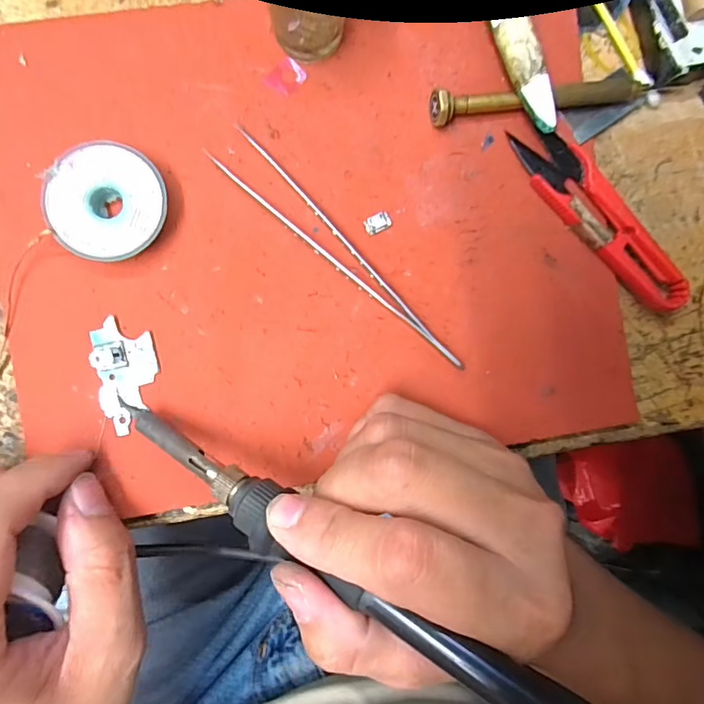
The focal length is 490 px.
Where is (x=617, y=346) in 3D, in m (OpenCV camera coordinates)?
(0.116, -0.002, 0.212)

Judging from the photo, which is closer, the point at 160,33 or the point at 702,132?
the point at 160,33

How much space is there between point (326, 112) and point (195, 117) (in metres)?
0.054

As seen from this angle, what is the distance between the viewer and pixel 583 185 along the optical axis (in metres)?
0.208

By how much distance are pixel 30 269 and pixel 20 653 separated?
137 mm

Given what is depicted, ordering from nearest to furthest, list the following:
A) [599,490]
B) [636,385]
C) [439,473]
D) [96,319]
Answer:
[439,473] < [96,319] < [636,385] < [599,490]

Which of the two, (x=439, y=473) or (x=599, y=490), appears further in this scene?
(x=599, y=490)

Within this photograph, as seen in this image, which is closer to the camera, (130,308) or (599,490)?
(130,308)

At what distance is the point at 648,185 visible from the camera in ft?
0.718

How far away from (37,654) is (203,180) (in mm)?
181

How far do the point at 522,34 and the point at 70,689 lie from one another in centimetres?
28.5

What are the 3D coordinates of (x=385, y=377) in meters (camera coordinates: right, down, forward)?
(0.014, 0.011, 0.207)

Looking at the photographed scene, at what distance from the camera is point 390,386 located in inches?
8.17

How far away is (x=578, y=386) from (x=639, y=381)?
33mm

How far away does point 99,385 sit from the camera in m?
0.196

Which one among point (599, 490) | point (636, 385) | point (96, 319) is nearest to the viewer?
point (96, 319)

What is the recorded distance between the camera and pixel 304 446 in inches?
8.04

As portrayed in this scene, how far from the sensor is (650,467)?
2.012 feet

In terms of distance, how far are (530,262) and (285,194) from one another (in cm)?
10.9

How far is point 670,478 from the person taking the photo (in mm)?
615

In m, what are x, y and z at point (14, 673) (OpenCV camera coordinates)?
(-0.104, 0.100, 0.150)

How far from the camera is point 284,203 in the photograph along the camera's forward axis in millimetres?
202

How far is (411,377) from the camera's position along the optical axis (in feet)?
0.682
